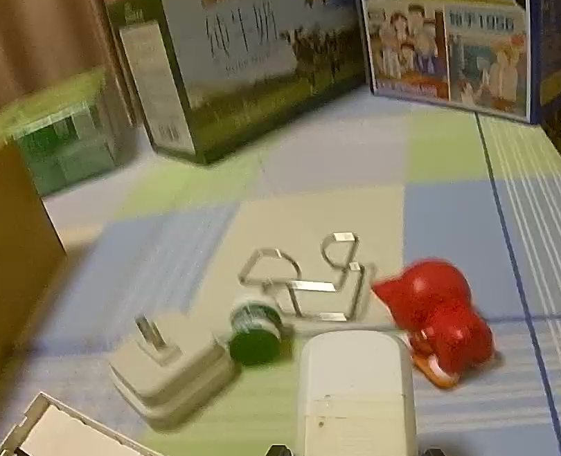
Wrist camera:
Prompt: What's the distance to the spot at pixel (255, 431) from the camera position? Round it. Don't use digits.
Response: Twenty-six centimetres

Prompt: In this picture, how far from the camera is the green milk box at (233, 59)? Round it. Don't use digits.
Response: Fifty-four centimetres

Prompt: Distance from the small green-capped bottle at (257, 334) to the red figurine at (443, 317)? Round it. Don't use digits.
Response: Ten centimetres

Prompt: Range to the long white rectangular block at (357, 411)? Round it. Don't use digits.
Response: Fourteen centimetres

Prompt: When you look at this picture and think about how far things are from the camera, which would you say is nearer, the spot at pixel (113, 331) or the spot at pixel (137, 37)?
Response: The spot at pixel (113, 331)

Prompt: the camera and the white plug adapter at (170, 377) less than 20 centimetres apart? Write 1 for yes and 0 for no.
Response: 0

